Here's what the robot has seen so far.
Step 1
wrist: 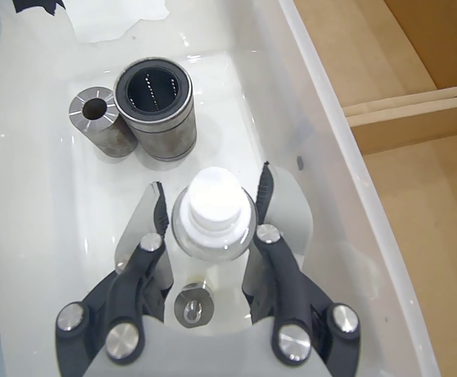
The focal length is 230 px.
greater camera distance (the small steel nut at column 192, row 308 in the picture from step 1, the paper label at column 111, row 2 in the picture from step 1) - the paper label
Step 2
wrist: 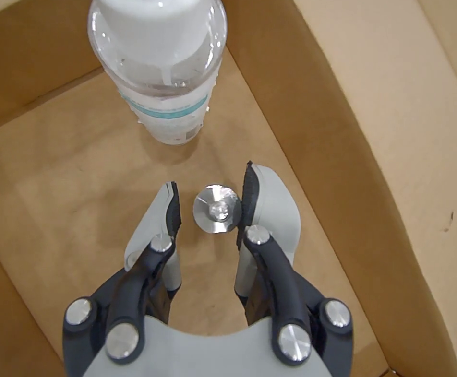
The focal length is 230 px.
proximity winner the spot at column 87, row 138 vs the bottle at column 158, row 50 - the bottle at column 158, row 50
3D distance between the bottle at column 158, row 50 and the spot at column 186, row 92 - 18 millimeters
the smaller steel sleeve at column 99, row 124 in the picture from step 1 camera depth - 158 millimeters
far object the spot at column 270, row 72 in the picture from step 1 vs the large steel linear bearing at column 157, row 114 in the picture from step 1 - the spot at column 270, row 72 in the picture from step 1
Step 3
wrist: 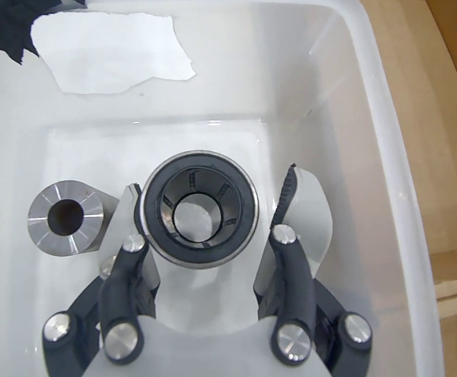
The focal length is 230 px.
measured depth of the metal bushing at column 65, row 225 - 115 millimeters
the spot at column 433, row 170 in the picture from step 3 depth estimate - 195 millimeters
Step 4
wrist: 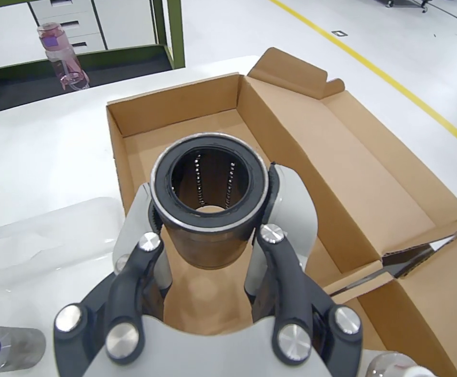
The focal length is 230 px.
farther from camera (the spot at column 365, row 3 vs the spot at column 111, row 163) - the spot at column 365, row 3
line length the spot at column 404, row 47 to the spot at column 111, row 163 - 2721 millimeters
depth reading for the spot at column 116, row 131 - 323 millimeters
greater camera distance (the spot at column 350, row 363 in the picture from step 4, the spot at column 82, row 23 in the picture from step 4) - the spot at column 82, row 23 in the picture from step 4
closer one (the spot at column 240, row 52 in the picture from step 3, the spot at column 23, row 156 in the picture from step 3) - the spot at column 240, row 52 in the picture from step 3
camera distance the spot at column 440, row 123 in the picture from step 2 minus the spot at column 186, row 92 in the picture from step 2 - 77 millimeters
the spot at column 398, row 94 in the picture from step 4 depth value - 1540 millimeters
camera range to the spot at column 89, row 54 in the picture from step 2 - 130 millimeters
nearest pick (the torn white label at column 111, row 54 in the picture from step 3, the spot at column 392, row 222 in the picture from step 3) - the spot at column 392, row 222 in the picture from step 3
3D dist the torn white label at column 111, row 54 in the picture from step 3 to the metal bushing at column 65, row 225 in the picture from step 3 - 92 millimeters
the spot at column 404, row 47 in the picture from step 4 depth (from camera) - 1989 millimeters
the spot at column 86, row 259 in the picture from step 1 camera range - 181 millimeters
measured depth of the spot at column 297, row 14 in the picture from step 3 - 101 millimeters
